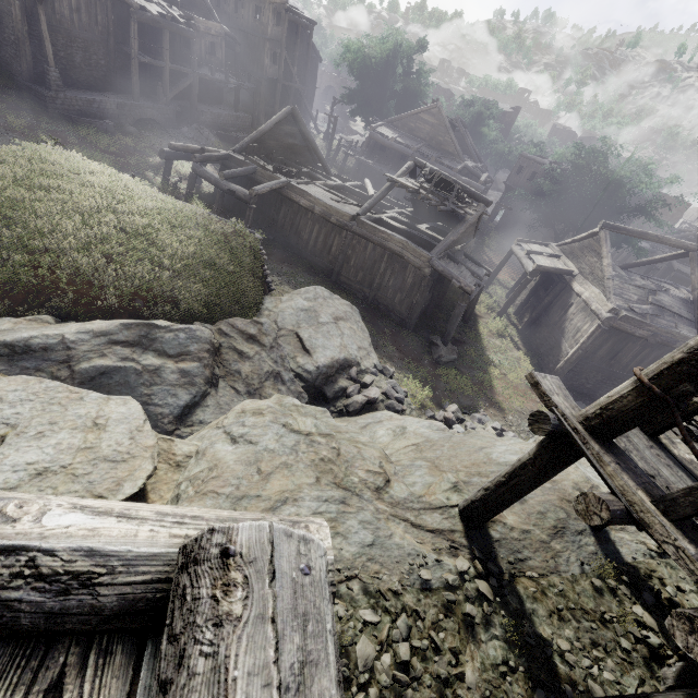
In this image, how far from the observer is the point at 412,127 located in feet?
106

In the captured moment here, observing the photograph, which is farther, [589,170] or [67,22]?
[589,170]

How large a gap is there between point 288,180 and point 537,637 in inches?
804

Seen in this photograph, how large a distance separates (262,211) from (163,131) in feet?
42.1

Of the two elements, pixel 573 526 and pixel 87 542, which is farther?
pixel 573 526

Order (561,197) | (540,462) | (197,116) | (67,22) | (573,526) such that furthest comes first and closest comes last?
(561,197), (197,116), (67,22), (573,526), (540,462)

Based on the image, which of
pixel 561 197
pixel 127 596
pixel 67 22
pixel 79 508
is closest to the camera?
pixel 127 596

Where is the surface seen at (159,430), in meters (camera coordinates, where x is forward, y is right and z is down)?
(7.68, -4.16, 1.79)

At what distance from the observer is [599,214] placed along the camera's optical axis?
30125 mm

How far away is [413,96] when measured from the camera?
41844 mm

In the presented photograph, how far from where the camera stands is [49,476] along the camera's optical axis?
4.27m

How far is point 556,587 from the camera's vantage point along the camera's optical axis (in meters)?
5.13

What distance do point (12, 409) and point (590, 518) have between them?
7.21m

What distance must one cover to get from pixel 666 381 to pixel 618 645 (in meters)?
3.93

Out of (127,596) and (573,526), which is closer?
(127,596)

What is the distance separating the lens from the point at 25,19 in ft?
63.1

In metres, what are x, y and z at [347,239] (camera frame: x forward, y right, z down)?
(18.27, -0.09, -5.74)

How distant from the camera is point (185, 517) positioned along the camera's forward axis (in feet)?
4.26

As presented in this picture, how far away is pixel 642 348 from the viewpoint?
57.9 feet

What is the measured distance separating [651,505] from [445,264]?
15.2 m

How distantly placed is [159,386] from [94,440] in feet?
10.7

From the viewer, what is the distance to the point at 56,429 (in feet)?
15.7

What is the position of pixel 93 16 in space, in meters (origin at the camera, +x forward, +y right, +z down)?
(21.73, -15.93, -20.68)
